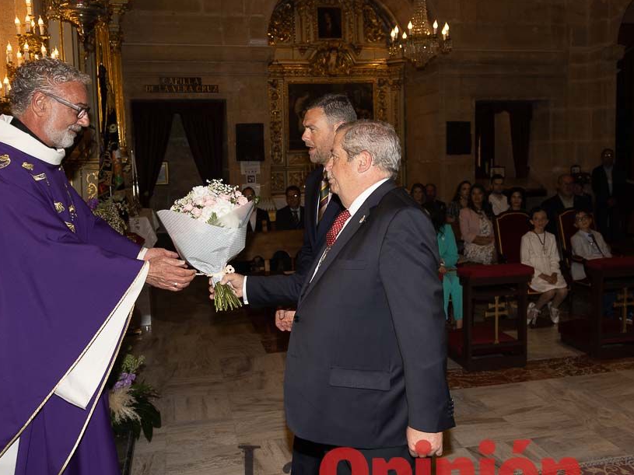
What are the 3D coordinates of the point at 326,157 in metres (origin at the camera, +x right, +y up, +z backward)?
(0.05, 0.41, -2.99)

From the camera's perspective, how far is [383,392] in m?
2.06

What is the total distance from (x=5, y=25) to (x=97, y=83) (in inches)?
63.0

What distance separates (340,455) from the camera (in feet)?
7.43

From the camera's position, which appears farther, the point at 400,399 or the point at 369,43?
the point at 369,43

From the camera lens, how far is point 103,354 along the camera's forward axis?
7.82ft

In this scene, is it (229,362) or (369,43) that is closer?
(229,362)

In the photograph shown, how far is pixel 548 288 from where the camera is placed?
21.8ft

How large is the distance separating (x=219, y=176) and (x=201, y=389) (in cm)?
816

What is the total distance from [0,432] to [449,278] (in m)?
4.89

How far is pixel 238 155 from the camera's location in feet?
40.0

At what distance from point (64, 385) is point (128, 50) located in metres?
10.5

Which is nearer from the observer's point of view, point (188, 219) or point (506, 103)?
point (188, 219)

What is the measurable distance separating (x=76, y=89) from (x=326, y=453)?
1869 mm

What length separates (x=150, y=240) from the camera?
7410 millimetres

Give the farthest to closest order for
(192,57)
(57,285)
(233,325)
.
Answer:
1. (192,57)
2. (233,325)
3. (57,285)

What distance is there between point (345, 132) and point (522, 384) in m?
3.72

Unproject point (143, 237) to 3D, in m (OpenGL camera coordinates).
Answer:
(-2.09, 0.00, -7.17)

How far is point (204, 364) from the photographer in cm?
578

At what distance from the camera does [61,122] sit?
2.52m

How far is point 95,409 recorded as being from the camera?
2509 millimetres

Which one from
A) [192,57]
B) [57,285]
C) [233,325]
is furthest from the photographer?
[192,57]

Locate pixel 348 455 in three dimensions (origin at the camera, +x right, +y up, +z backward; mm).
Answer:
(113, -792, -2198)
